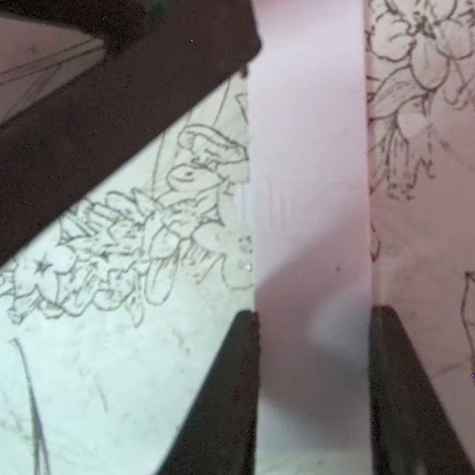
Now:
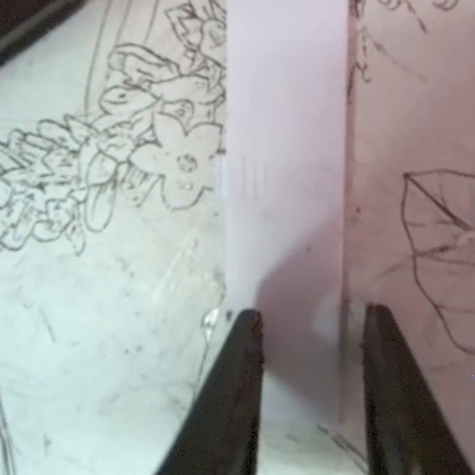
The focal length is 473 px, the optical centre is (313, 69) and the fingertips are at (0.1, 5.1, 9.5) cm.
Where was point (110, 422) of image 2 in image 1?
out of view
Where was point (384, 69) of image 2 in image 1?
[449, 167]
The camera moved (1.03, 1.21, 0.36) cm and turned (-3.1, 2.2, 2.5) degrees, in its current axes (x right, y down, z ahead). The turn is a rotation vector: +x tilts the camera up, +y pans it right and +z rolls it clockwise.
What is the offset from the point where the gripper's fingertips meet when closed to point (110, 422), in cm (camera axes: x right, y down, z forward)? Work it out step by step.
Same point in image 1: out of view, so can't triangulate
Depth by eye ≈ 10.8 cm
Right of the camera ≈ -4.6 cm
Down from the camera ≈ 7.5 cm
From the fingertips = (right, down, depth) - fingertips = (-4.6, 7.5, 10.8) - (0.1, 5.1, 9.5) = (-4.7, 2.4, 1.3) cm
Between the fingers? no
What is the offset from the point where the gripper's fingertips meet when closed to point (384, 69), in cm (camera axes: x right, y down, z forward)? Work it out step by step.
Same point in image 1: (449, 167)
Lens distortion: small, but non-square pixels can throw off triangulation
Depth by eye ≈ 9.4 cm
Right of the camera = (x - centre x) × depth / focal length = (384 - 313) × 9.4 / 473 = 1.4 cm
Down from the camera = (y - centre y) × depth / focal length = (69 - 69) × 9.4 / 473 = 0.0 cm
From the fingertips = (right, down, depth) - fingertips = (1.4, 0.0, 9.4) - (0.1, 5.1, 9.5) = (1.3, -5.1, -0.1) cm
Between the fingers? no
